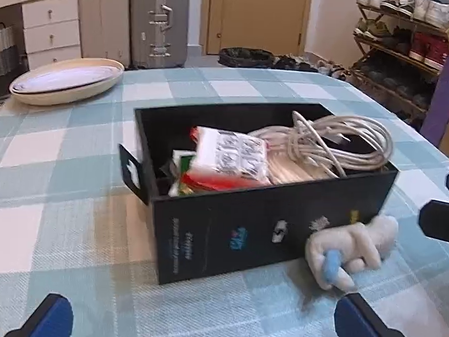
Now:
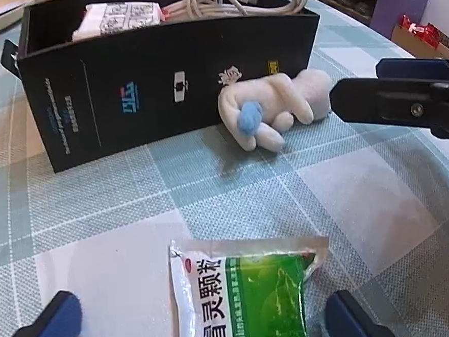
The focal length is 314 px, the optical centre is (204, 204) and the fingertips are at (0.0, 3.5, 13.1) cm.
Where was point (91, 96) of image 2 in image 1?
[208, 234]
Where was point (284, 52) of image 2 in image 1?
[364, 201]
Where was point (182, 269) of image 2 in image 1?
out of view
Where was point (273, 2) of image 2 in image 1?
[360, 147]
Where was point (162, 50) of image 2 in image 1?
[273, 203]
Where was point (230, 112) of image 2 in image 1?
[316, 258]
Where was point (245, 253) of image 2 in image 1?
out of view
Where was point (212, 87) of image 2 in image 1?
[303, 230]
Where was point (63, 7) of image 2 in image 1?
[171, 116]
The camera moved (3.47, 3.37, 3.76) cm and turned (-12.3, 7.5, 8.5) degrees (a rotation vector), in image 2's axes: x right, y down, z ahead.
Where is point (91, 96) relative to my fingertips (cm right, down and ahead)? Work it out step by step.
Match in image 1: (208, 234)
Lens distortion: too large to triangulate
Depth by eye ≈ 14.2 cm
Right of the camera ≈ -5.6 cm
Down from the camera ≈ -5.4 cm
Offset = (right, down, depth) - fingertips = (-5.6, -5.4, 14.2) - (0.0, 3.5, 13.1) = (-5.6, -8.9, 1.1) cm
Is that point where the fingertips would close? no
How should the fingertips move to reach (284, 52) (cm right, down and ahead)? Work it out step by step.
Match in image 1: (364, 201)
Lens distortion: too large to triangulate
Depth by eye ≈ 17.6 cm
Right of the camera ≈ 5.0 cm
Down from the camera ≈ -9.5 cm
Offset = (right, down, depth) - fingertips = (5.0, -9.5, 17.6) - (0.0, 3.5, 13.1) = (5.0, -13.0, 4.5) cm
Is that point where the fingertips would close? no
